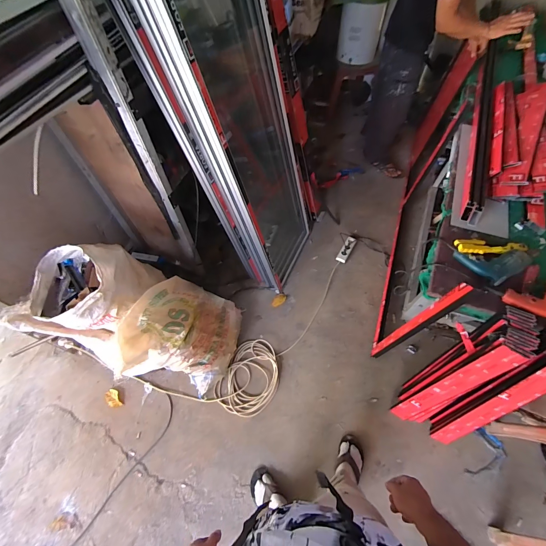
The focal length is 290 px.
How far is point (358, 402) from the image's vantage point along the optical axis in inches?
54.76

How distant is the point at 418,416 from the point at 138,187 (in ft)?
5.395

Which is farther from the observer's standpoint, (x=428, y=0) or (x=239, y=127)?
(x=239, y=127)

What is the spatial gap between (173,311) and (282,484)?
34.30 inches

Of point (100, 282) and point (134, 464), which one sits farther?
point (134, 464)

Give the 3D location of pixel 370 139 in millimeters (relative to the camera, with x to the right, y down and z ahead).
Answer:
(680, -924, 2038)

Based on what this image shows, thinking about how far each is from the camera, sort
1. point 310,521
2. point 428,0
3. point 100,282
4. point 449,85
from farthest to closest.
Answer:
point 449,85 > point 428,0 > point 100,282 > point 310,521

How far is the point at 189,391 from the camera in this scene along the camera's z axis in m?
1.459

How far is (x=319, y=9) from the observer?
179.1 cm

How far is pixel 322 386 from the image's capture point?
143.6 cm

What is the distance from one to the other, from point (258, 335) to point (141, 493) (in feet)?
2.823

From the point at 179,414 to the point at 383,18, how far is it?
2901 mm

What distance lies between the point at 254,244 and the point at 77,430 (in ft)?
4.026

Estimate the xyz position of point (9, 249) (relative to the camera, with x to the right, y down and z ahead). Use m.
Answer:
(-1.061, -0.091, 1.148)

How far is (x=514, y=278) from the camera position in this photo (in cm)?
95.4

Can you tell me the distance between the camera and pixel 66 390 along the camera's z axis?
142.3cm

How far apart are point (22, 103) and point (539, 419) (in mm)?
2251

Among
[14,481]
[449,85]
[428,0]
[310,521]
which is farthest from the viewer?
[449,85]

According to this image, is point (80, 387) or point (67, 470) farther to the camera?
point (80, 387)

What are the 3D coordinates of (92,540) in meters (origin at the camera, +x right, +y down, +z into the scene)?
(-0.725, 1.073, 1.106)

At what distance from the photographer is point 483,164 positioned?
3.926 feet

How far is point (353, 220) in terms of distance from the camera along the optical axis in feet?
6.448

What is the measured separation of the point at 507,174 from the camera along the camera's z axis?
1163 millimetres
